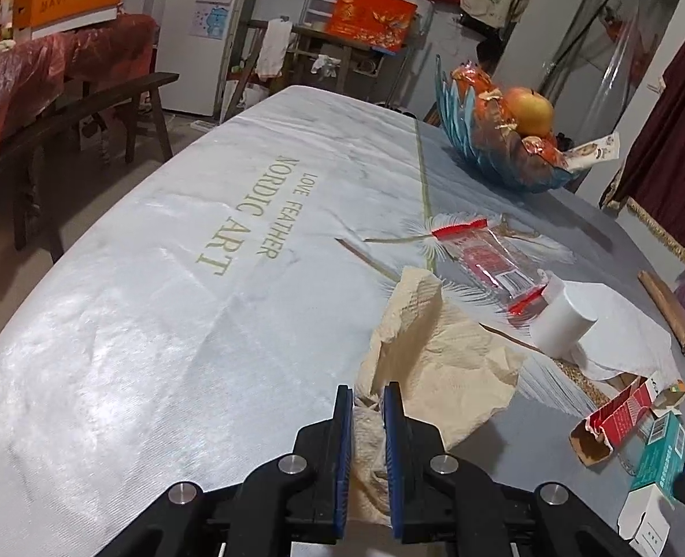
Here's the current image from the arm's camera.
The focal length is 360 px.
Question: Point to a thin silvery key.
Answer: I can't spot any thin silvery key.

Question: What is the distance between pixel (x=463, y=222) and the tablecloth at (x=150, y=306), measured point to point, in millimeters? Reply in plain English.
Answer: That's roughly 294 mm.

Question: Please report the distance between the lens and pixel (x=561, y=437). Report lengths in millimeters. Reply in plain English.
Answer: Around 180 mm.

